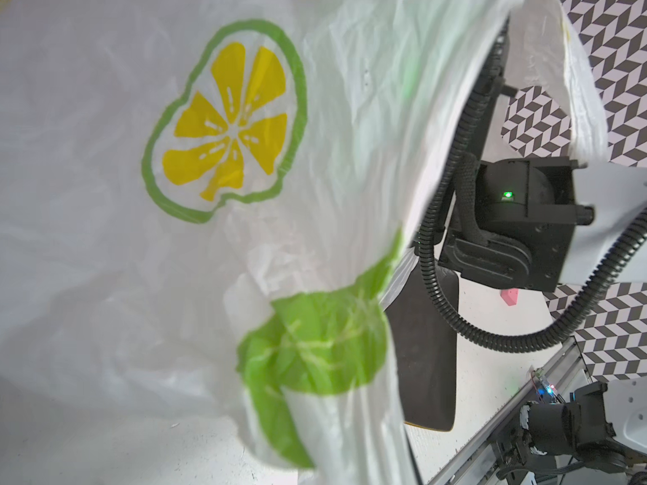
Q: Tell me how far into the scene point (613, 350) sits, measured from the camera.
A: 46.9 cm from the camera.
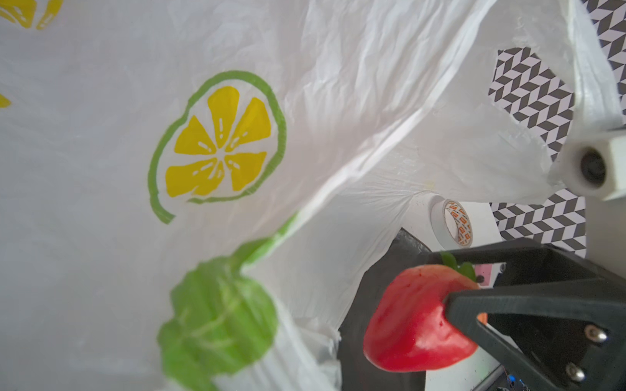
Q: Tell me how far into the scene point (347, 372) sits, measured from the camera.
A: 7.5 cm from the camera.
